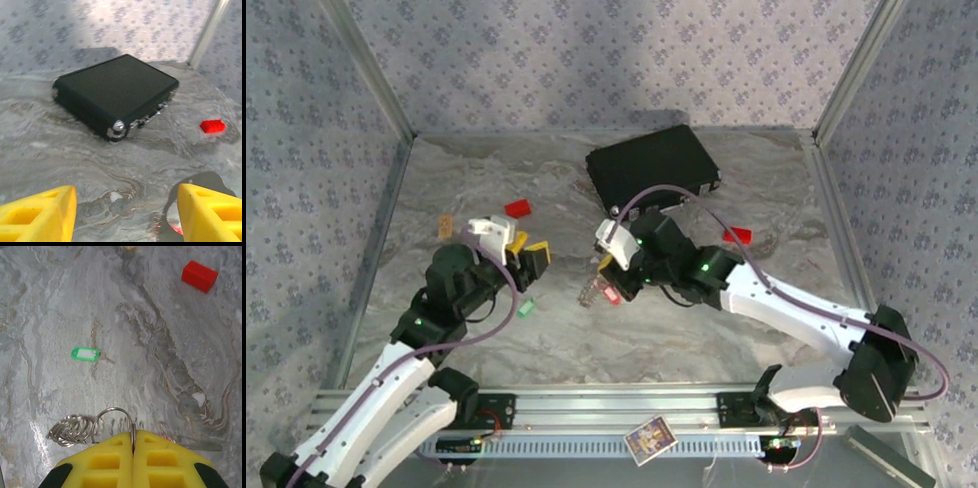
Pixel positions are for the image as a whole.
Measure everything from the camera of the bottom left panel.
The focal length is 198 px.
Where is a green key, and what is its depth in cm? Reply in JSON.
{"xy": [85, 354], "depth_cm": 33.2}
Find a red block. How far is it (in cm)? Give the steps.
Position in the image: (199, 275)
Opposite edges: (183, 268), (214, 283)
Size in the image = √((214 - 183)² + (283 - 268)²) = 34 px
Physical size ≈ 6.5 cm
Distance = focal length × physical size / size in the image = 198 × 6.5 / 34 = 37.9 cm
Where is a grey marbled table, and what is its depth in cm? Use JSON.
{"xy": [211, 372], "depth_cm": 31.3}
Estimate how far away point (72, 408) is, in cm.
29.7
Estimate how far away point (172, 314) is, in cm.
36.4
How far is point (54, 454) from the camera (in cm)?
27.0
